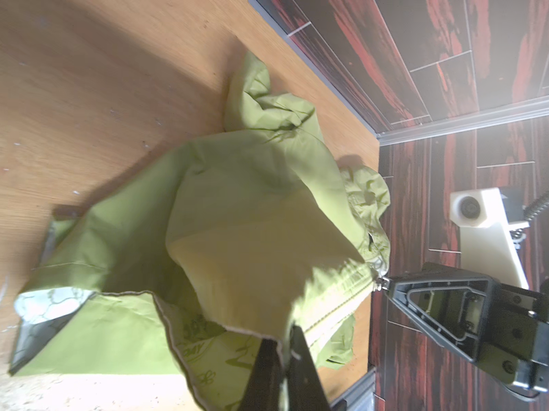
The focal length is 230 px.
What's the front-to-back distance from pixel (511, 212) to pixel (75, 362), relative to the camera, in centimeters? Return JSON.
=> {"estimate_cm": 2.9}
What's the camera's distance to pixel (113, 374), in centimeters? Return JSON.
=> {"estimate_cm": 24.0}
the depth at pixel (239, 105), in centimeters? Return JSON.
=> {"estimate_cm": 30.5}
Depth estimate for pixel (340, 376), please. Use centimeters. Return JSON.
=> {"estimate_cm": 57.8}
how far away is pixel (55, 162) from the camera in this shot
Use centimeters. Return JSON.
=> {"estimate_cm": 21.8}
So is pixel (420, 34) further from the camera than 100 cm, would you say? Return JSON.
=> {"estimate": false}
